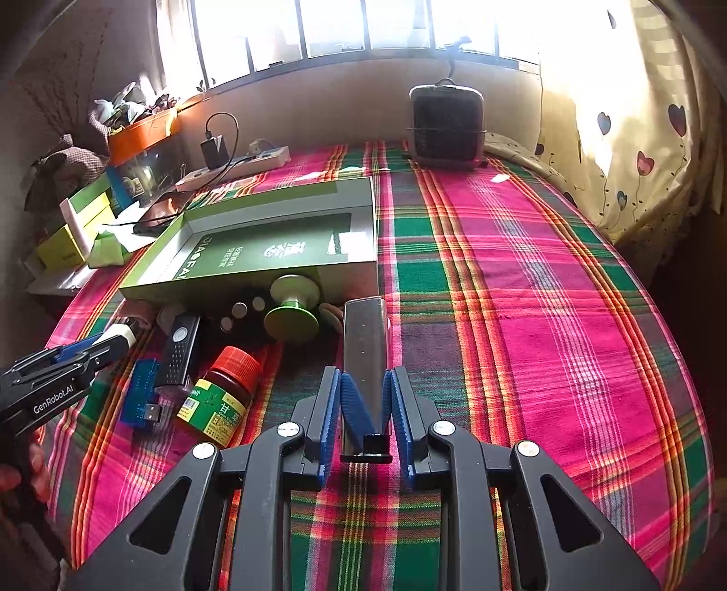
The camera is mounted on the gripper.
Operator: whats closer to the camera the surface at x=374, y=343 or the surface at x=321, y=446
Robot: the surface at x=321, y=446
Operator: closer to camera: the surface at x=169, y=258 or the surface at x=358, y=307?
Robot: the surface at x=358, y=307
Operator: Quick one: depth of the surface at x=499, y=367? A rough figure will do.
Robot: 15 cm
Operator: How far into the scene is the surface at x=245, y=116, counting from the camera? A rough figure will do.
Robot: 53 cm
Operator: Depth to the surface at x=166, y=158, please. A rough figure will do.
Robot: 53 cm
